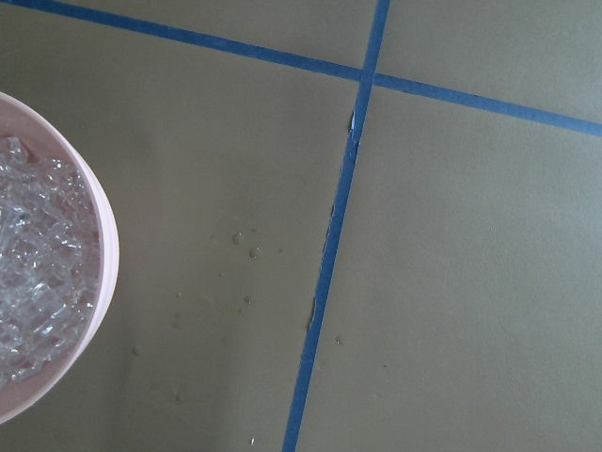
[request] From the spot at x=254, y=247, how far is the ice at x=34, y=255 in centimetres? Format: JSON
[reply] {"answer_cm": 15.0}
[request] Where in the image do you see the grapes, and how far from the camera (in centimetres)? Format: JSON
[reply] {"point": null, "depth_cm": null}
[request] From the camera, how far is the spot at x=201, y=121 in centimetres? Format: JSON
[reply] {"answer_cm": 34.2}
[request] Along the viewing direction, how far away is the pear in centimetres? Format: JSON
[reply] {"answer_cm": null}
